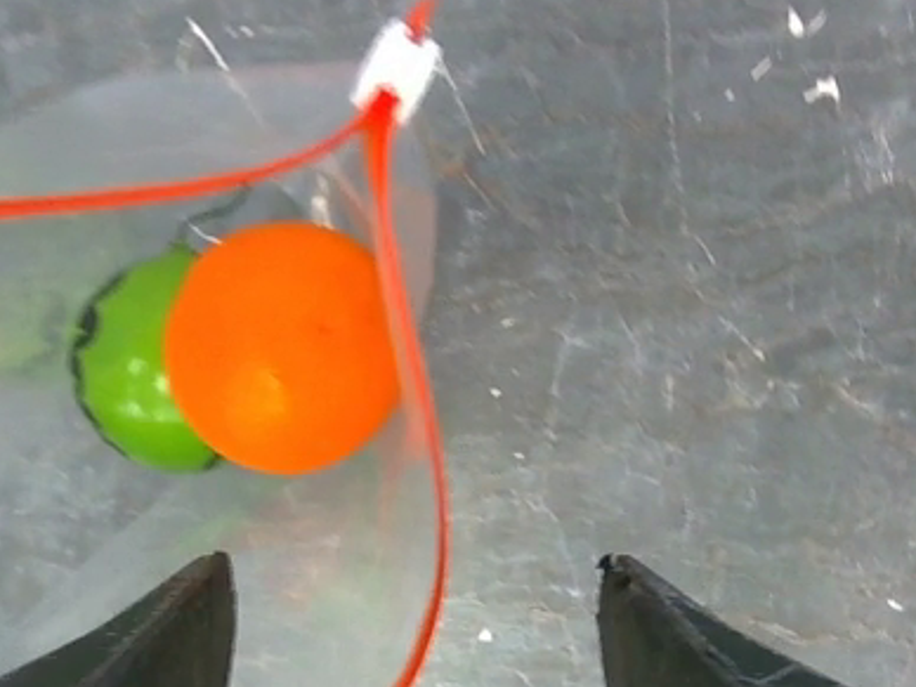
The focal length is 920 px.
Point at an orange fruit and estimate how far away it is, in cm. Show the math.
Position in the image: (279, 367)
Edge pixels: (253, 228), (302, 473)
Size in pixels = √((302 - 253)² + (473 - 228)²) = 250 px
Physical size ≈ 7.5 cm
Depth = focal length × physical size / size in pixels = 920 × 7.5 / 250 = 27.6 cm
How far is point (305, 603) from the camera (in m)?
0.392
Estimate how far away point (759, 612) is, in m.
0.333
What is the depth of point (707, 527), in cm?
33.7
